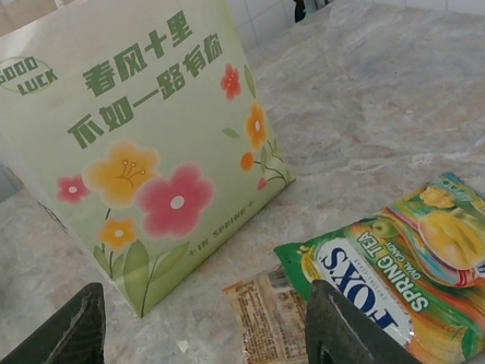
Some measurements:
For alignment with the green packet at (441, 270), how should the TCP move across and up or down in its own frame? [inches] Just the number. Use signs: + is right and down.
(6.2, 4.8)
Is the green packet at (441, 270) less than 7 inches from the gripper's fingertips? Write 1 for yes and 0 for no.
0
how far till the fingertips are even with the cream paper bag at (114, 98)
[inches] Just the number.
8.0
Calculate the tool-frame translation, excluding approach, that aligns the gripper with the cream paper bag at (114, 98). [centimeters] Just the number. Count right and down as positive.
(-6.1, 2.4)
